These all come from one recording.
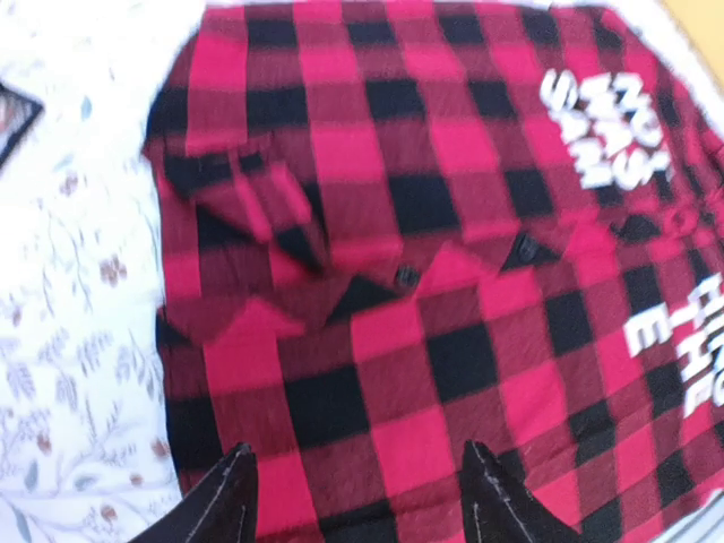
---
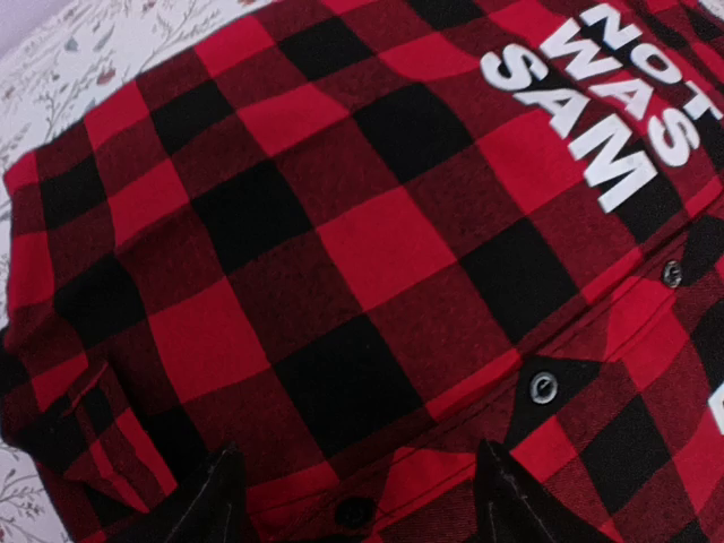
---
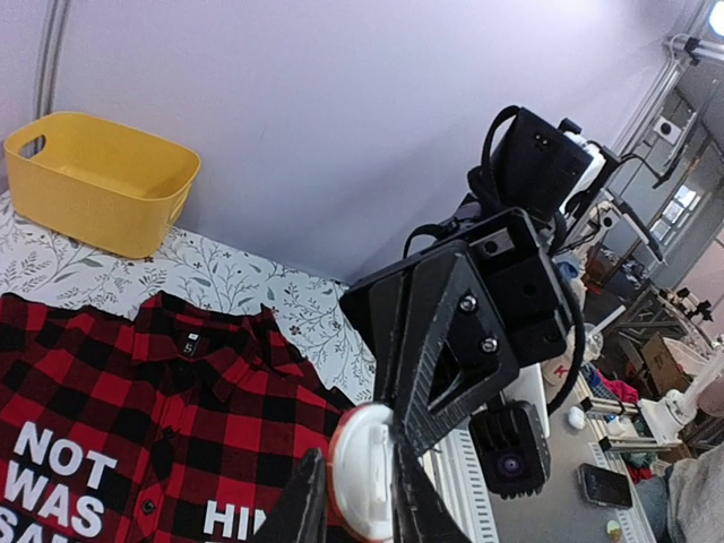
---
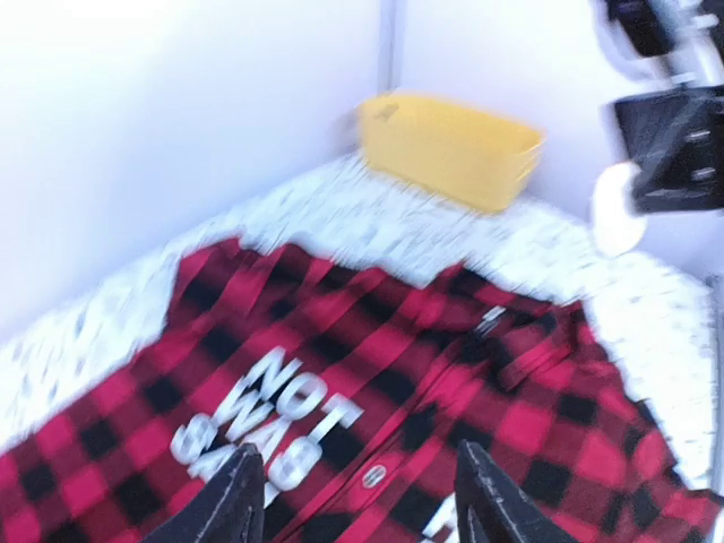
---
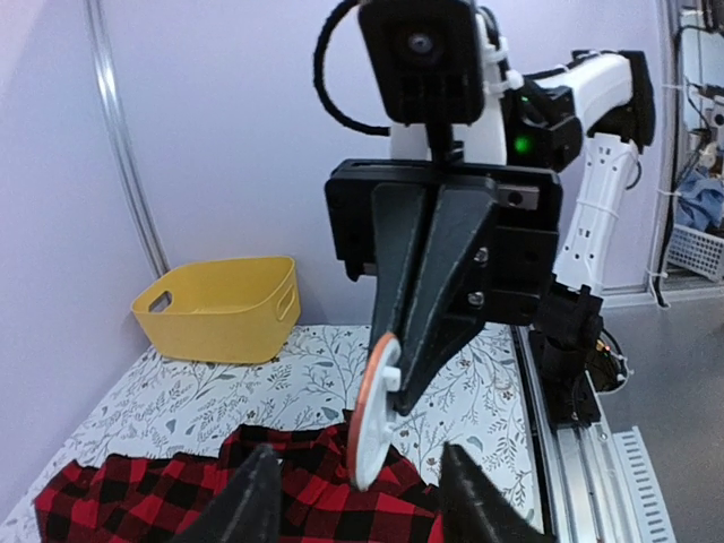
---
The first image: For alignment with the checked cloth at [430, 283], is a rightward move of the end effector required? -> Yes.
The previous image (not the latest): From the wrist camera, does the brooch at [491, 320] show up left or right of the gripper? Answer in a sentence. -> For the brooch at [491, 320], it's right.
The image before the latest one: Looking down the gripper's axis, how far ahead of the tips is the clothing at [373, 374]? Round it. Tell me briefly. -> Around 0.20 meters forward.
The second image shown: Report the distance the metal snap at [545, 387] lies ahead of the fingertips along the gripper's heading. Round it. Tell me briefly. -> Approx. 0.03 meters.
